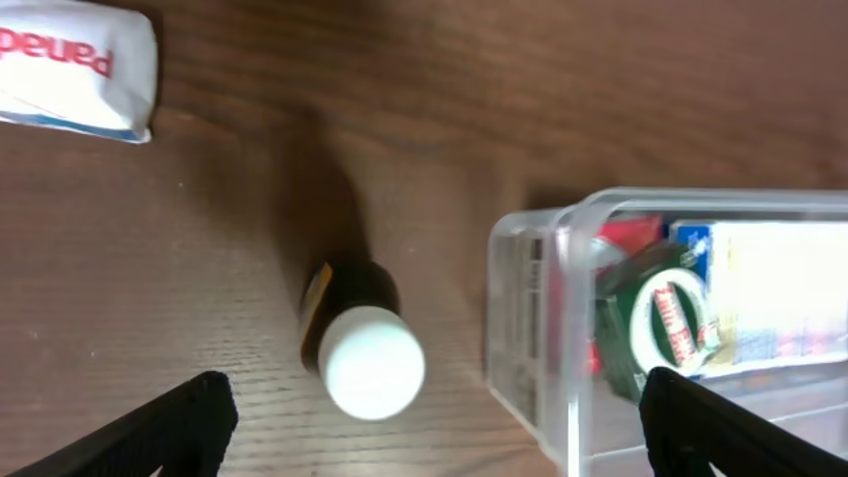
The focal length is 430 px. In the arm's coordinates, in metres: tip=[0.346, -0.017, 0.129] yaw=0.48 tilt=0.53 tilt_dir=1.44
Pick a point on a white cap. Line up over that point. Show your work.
White cap: pixel (361, 351)
Spot straight below the gripper: (393, 356)
Error right in the image ≈ -0.009 m
Error up in the image ≈ 0.002 m
Image right, in the arm's axes = (cos(yaw), sin(yaw)) = (cos(0.48), sin(0.48)) = (0.887, 0.462)
Image up, in the arm's axes = (-sin(yaw), cos(yaw)) = (-0.462, 0.887)
Move = error right * image right + error up * image up = -0.009 * (0.887, 0.462) + 0.002 * (-0.462, 0.887) = (-0.009, -0.002) m
Target = tip + move = (0.346, -0.017) + (-0.009, -0.002) = (0.337, -0.019) m
Distance to move = sqrt((-0.009)^2 + (-0.002)^2) = 0.009 m
Lined up to begin with (within 0.02 m)? 0.009 < 0.02, so yes
